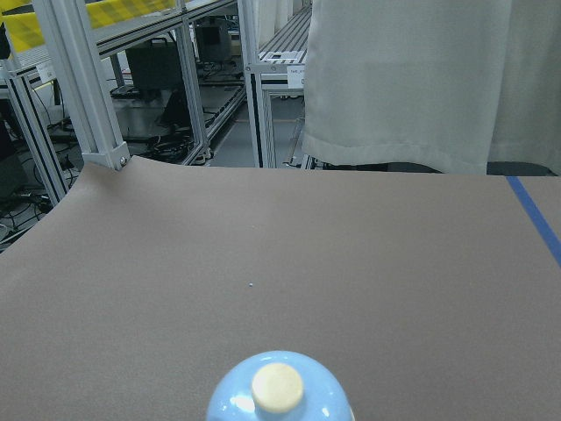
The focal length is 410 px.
Which is at a greater distance from the camera, the point at (195, 146) or the point at (367, 344)? point at (195, 146)
Which is at a greater distance from the camera, the point at (78, 45) or the point at (194, 315)? point at (78, 45)
Which is at a greater distance from the camera, the point at (192, 259) or the point at (63, 67)? point at (63, 67)
Q: distance between the point at (127, 215) and the point at (63, 67) (mm)? Just the number. 141
